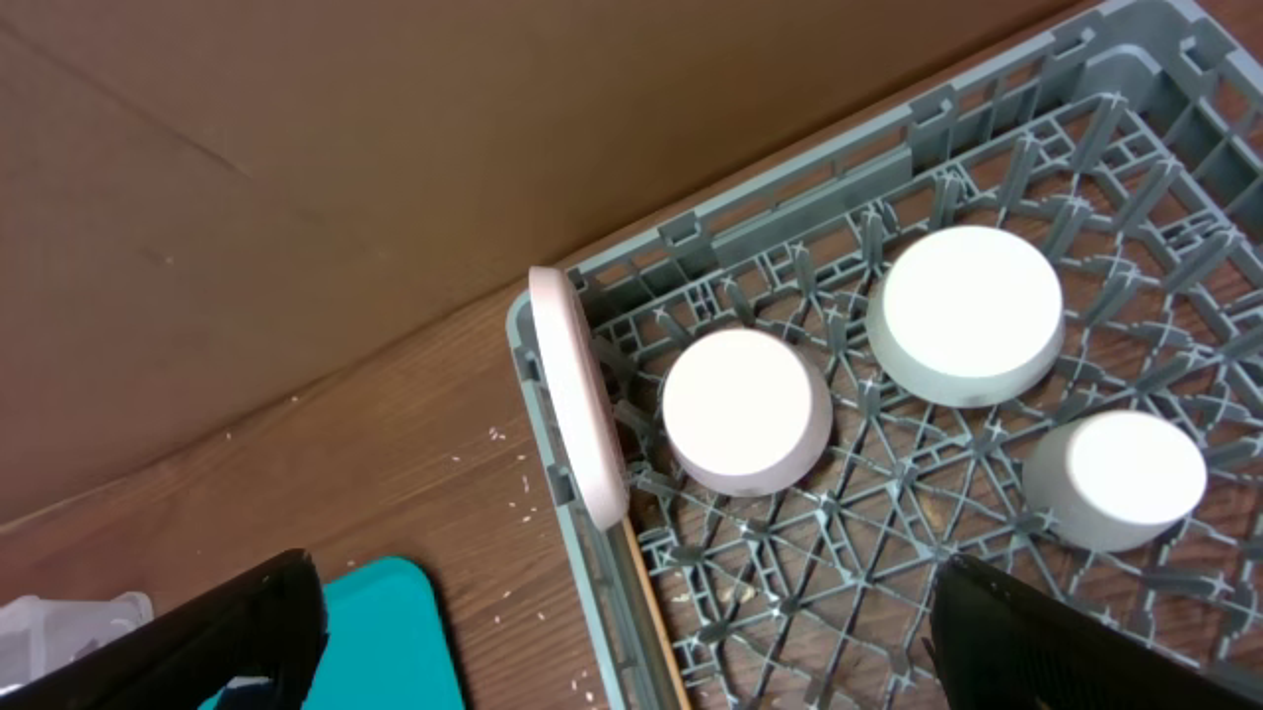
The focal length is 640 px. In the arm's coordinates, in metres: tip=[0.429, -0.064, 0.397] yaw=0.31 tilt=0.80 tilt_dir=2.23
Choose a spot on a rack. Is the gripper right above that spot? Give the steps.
Rack: at (790, 574)
Spot straight below the gripper: (809, 564)
Gap right in the image: about -0.014 m
Gap up in the image: about -0.007 m
Image right, in the arm's axes = (cos(yaw), sin(yaw)) = (cos(0.31), sin(0.31)) = (0.952, 0.305)
Image up, in the arm's axes = (-sin(yaw), cos(yaw)) = (-0.305, 0.952)
Move = gap right * image right + gap up * image up = -0.014 * (0.952, 0.305) + (-0.007) * (-0.305, 0.952) = (-0.011, -0.011) m
Target = tip + move = (0.429, -0.064) + (-0.011, -0.011) = (0.418, -0.075) m
Length of the move = sqrt((-0.011)^2 + (-0.011)^2) = 0.016 m
Lined up (within 0.02 m)? 0.016 < 0.02, so yes
